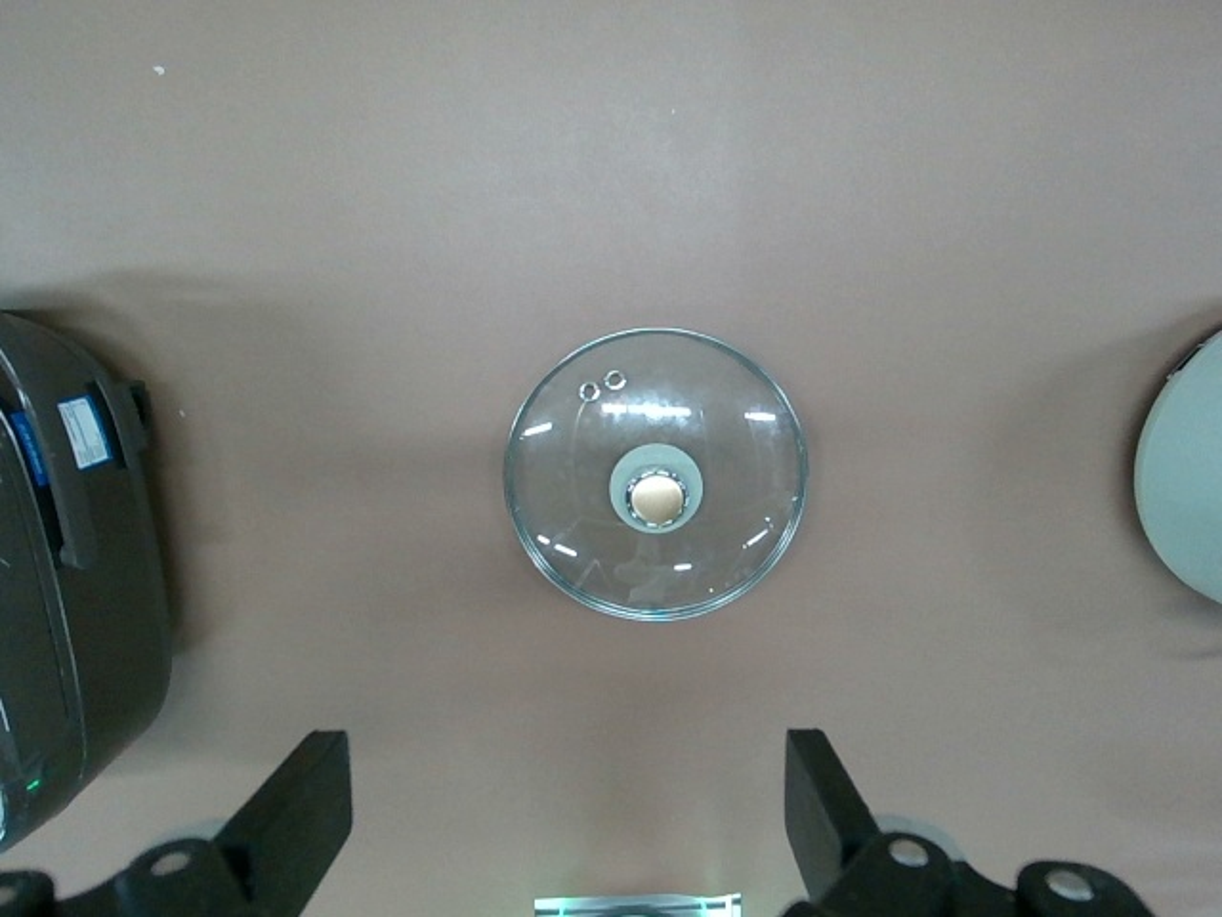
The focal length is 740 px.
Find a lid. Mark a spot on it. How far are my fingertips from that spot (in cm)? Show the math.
Where the fingertips would meet: at (570, 746), depth ~ 16.4 cm
Lid: at (655, 453), depth ~ 55.4 cm
Ahead = object depth - fingertip depth = 55.4 - 16.4 = 39.0 cm
Right of the fingertips ~ 3.9 cm
Down from the fingertips ~ -7.2 cm
Distance = sqrt(ahead**2 + right**2 + down**2) = sqrt(39.0**2 + 3.9**2 + (-7.2)**2) = 39.9 cm
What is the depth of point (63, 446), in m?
0.466
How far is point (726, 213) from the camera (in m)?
0.541
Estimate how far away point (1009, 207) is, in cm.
54.0
